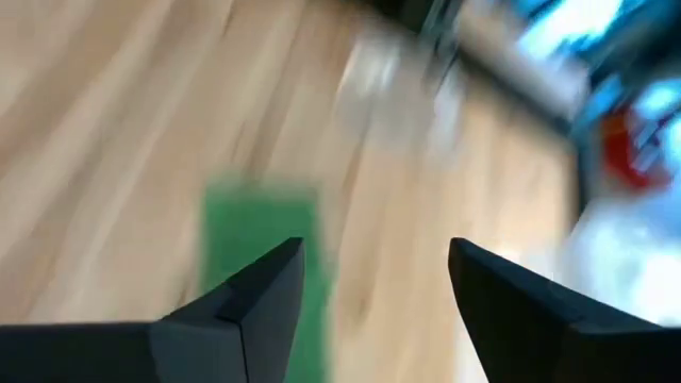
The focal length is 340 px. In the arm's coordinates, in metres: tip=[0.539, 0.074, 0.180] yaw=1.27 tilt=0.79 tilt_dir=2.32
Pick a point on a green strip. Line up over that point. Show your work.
Green strip: pixel (255, 245)
Spot straight below the gripper: (254, 281)
Gap right in the image ≈ -0.001 m
Gap up in the image ≈ 0.028 m
Image right, in the arm's axes = (cos(yaw), sin(yaw)) = (cos(1.27), sin(1.27)) = (0.296, 0.955)
Image up, in the arm's axes = (-sin(yaw), cos(yaw)) = (-0.955, 0.296)
Move = gap right × image right + gap up × image up = -0.001 × (0.296, 0.955) + 0.028 × (-0.955, 0.296) = (-0.027, 0.007) m
New position = tip + move = (0.539, 0.074) + (-0.027, 0.007) = (0.512, 0.081) m
Distance to move = √((-0.027)² + 0.007²) = 0.028 m
Lined up before the move (within 0.02 m)? 0.028 ≥ 0.02, so no
